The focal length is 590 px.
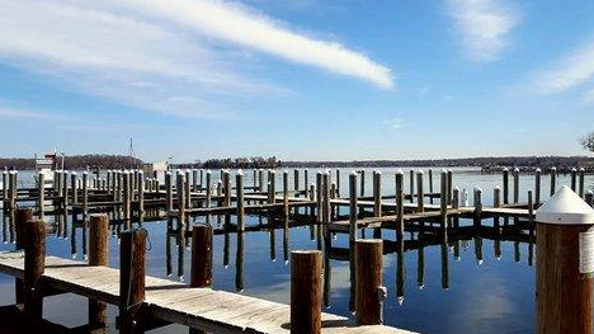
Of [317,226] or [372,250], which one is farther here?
[317,226]

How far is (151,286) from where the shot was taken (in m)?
9.86

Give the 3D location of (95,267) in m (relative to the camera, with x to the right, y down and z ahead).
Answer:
(-3.85, 1.92, 11.39)

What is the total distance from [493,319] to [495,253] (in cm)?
943

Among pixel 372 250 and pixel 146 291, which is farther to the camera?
pixel 146 291

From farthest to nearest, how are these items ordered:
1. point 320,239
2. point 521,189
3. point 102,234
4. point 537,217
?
point 521,189 → point 320,239 → point 102,234 → point 537,217

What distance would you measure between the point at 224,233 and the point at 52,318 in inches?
566

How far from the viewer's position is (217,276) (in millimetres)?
17469

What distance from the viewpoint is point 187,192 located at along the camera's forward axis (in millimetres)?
30562

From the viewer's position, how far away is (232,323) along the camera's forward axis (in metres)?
7.59

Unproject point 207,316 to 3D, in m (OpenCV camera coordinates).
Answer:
(-1.19, 2.00, 7.92)

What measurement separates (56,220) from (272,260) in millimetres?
18276

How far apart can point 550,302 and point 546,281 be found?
0.15 meters

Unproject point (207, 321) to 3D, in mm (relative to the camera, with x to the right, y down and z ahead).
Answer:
(-1181, 2047, 7851)

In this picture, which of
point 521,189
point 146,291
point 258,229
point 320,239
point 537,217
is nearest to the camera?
point 537,217

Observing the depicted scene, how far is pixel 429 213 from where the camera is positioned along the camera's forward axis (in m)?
22.1

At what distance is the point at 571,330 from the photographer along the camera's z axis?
380 centimetres

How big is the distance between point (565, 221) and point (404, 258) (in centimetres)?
1664

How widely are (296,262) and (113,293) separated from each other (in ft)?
12.6

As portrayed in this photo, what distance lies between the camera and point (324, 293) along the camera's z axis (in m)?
14.6

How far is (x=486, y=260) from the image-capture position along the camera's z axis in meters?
19.7

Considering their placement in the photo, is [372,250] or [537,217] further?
[372,250]

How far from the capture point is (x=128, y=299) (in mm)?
8714
